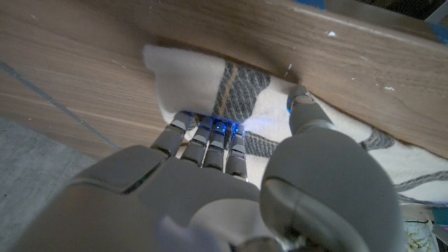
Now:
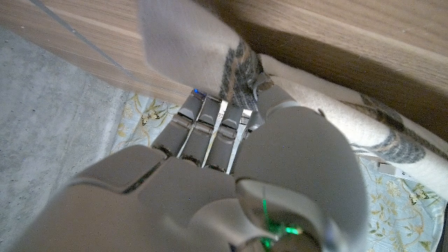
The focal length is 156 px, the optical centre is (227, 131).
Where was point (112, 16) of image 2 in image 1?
[123, 114]
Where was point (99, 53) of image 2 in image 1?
[97, 135]
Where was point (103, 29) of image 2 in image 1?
[111, 120]
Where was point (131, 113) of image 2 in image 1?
hidden
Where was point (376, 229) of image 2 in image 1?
out of view
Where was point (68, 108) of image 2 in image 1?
[44, 188]
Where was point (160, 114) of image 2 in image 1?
hidden
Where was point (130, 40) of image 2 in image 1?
[132, 127]
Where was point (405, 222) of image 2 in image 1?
out of view
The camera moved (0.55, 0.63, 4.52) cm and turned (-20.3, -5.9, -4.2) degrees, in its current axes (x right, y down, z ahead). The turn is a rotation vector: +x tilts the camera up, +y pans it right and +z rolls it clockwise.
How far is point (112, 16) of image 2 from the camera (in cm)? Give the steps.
In image 1: (123, 114)
Lens distortion: small, but non-square pixels can throw off triangulation
Estimated depth ≈ 18.4 cm
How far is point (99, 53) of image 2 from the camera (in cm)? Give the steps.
In image 1: (97, 135)
Lens distortion: small, but non-square pixels can throw off triangulation
Estimated depth ≈ 31.8 cm
